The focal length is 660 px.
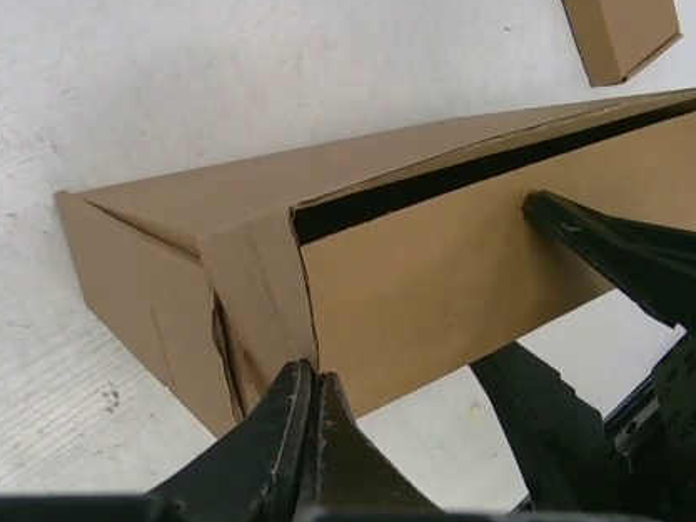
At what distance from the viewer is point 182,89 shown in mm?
351

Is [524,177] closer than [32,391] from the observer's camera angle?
Yes

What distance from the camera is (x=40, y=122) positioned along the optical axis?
12.37 inches

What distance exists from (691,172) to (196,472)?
275 mm

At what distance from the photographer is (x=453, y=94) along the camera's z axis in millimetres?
450

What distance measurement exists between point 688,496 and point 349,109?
0.931 feet

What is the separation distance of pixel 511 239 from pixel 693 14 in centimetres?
47.4

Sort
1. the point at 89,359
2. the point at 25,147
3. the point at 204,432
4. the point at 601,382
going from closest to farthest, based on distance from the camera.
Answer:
the point at 25,147 → the point at 89,359 → the point at 204,432 → the point at 601,382

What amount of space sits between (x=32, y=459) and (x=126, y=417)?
50mm

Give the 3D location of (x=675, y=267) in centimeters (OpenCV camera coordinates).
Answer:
(9.9, 0.2, 20.0)

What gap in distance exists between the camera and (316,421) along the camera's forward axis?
10.7 cm

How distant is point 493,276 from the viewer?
23.1 centimetres

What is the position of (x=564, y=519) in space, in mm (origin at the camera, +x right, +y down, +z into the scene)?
(11, 13, 32)

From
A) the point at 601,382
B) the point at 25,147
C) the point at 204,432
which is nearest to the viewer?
the point at 25,147

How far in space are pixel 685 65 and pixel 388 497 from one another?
62.0 centimetres

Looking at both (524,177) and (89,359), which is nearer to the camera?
(524,177)

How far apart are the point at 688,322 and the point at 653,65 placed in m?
0.441

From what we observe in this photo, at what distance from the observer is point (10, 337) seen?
313 mm

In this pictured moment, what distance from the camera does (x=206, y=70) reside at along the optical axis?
1.170ft

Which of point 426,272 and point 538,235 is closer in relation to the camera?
point 426,272

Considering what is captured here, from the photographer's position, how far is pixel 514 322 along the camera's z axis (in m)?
0.240

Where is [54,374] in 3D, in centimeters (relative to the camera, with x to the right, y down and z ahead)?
(-14.9, 5.7, 32.5)

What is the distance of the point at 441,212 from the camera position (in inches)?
8.44
